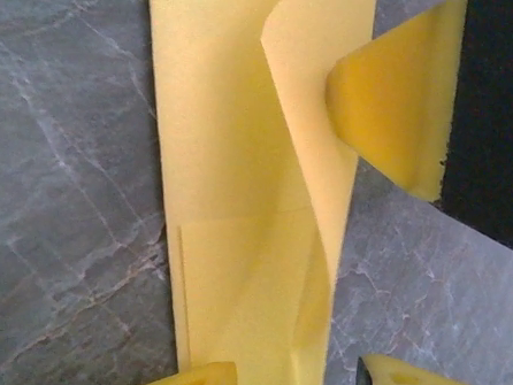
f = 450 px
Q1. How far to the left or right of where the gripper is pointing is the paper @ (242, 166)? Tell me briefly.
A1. Roughly 1.4 cm to the left.

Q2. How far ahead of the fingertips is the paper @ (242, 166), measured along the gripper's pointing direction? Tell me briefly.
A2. Close to 3.4 cm.

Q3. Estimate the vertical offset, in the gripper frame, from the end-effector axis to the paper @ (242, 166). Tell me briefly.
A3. 3.5 cm up in the tool frame.

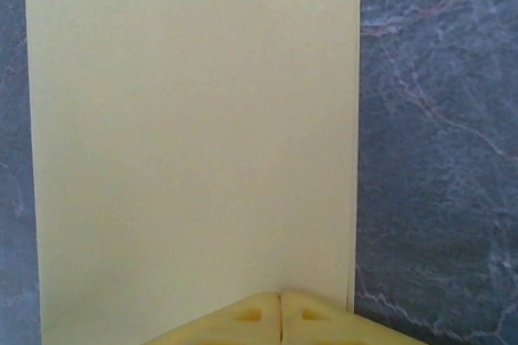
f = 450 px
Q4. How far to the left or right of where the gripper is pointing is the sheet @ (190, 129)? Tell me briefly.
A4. Roughly 1.8 cm to the left.

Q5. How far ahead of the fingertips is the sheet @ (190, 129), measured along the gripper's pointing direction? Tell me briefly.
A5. Close to 0.8 cm.

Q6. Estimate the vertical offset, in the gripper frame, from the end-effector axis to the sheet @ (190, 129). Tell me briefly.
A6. 3.9 cm up in the tool frame.

